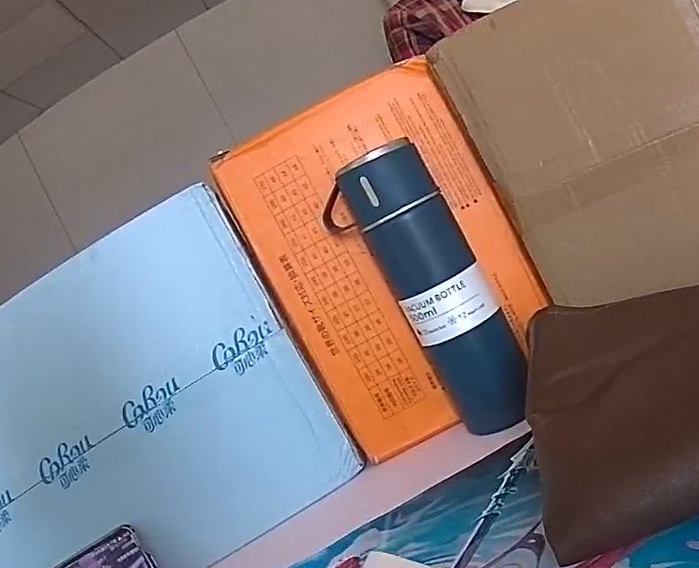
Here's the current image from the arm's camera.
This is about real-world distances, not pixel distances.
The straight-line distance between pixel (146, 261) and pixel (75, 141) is 3585 millimeters.
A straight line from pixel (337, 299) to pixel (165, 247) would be 147 millimeters long.
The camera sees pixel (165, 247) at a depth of 552 millimeters.
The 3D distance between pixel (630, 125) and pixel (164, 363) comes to 403 millimeters.
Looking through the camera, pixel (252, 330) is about 567 millimeters away.
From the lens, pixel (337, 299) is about 572 millimeters away.
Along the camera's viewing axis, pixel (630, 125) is 476 millimeters out.
